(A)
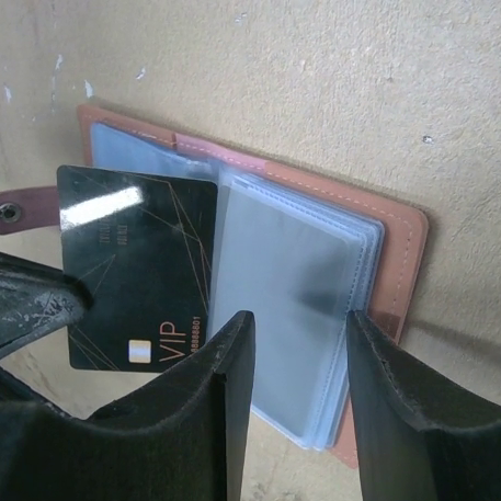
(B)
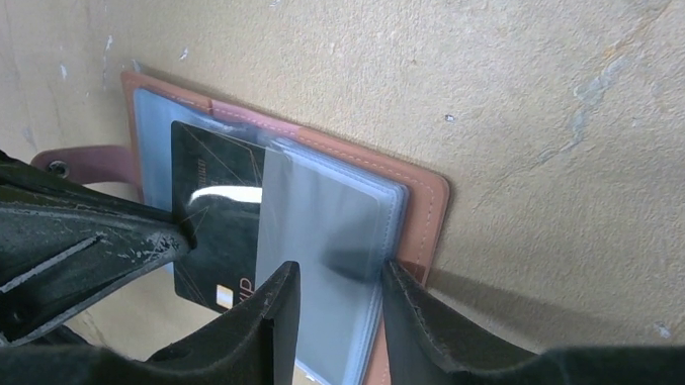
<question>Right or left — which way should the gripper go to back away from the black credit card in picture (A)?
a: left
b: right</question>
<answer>b: right</answer>
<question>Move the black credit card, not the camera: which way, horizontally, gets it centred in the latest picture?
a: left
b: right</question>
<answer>b: right</answer>
